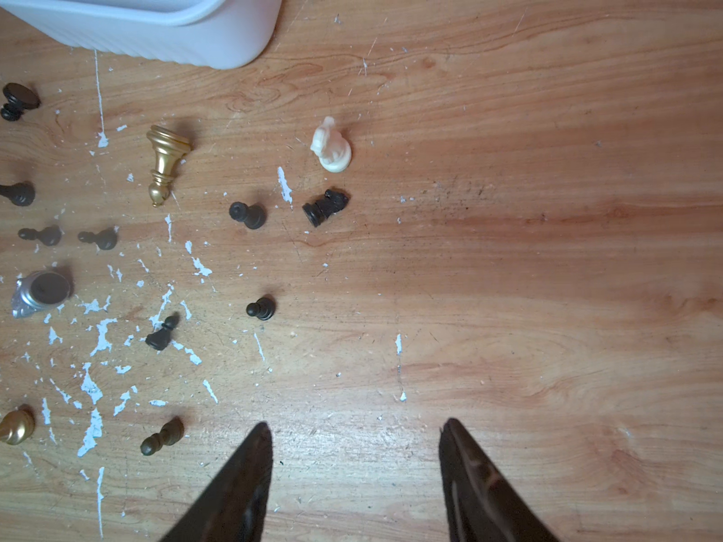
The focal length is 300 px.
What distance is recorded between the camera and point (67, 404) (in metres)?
0.255

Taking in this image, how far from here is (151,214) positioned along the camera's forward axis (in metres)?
0.251

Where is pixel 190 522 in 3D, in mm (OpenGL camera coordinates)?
(-34, -47, -62)

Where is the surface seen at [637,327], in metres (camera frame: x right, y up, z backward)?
(0.175, -0.033, -0.194)

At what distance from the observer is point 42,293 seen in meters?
0.238

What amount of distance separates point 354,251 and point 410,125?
3.78 inches

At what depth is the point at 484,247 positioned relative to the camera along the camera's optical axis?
21.1 cm

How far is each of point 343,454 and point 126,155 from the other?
0.945ft

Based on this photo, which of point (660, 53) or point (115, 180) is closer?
point (660, 53)

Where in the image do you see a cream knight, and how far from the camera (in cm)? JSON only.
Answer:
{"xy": [331, 146], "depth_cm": 20.2}

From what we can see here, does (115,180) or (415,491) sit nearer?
(415,491)

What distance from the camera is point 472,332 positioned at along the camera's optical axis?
0.209m

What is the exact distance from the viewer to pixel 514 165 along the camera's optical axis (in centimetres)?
21.0

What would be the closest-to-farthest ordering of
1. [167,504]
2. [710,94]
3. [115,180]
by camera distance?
[710,94] < [167,504] < [115,180]

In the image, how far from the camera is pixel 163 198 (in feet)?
0.802

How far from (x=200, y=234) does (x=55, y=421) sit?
0.194 metres

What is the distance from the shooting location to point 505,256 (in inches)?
8.19

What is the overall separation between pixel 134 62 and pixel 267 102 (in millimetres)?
134
